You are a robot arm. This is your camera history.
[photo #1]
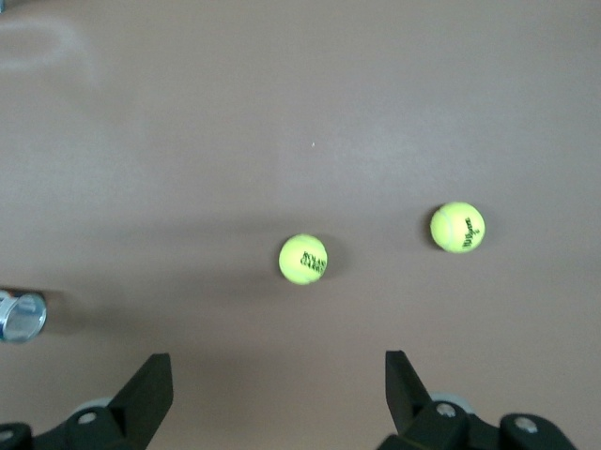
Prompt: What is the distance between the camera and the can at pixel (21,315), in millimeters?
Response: about 564 mm

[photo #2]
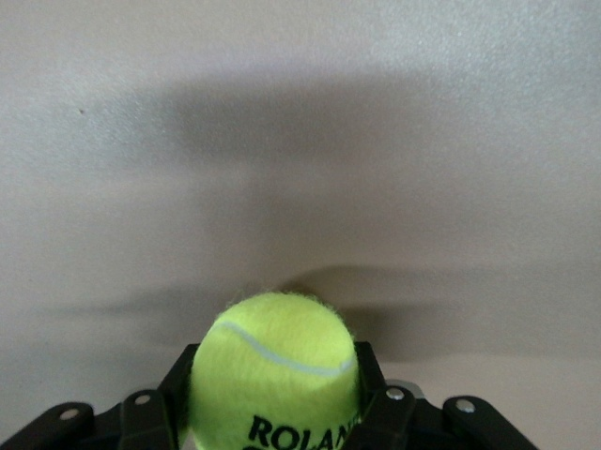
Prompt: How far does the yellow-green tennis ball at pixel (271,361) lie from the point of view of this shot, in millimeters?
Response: about 114 mm

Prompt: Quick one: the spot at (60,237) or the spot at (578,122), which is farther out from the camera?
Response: the spot at (60,237)

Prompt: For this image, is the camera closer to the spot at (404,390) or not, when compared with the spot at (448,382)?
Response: yep

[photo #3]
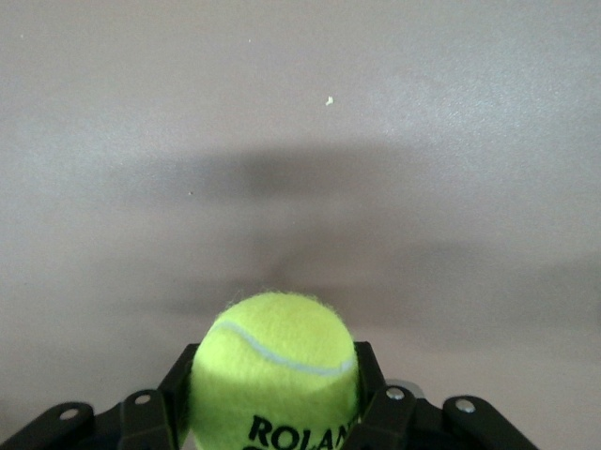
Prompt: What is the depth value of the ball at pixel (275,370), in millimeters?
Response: about 113 mm

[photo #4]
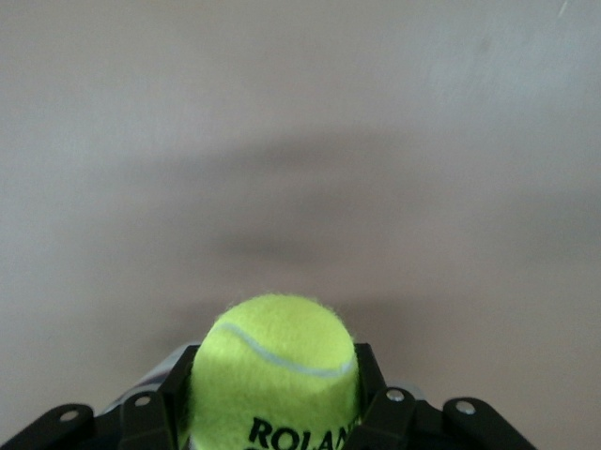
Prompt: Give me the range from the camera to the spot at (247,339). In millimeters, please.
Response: about 121 mm

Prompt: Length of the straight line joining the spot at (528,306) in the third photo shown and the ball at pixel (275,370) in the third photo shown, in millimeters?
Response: about 171 mm

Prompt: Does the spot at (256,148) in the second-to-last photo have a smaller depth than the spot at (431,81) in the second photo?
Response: nope

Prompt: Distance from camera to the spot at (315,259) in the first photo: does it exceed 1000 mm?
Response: nope

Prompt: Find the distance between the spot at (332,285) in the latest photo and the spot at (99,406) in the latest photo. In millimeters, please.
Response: about 423 mm

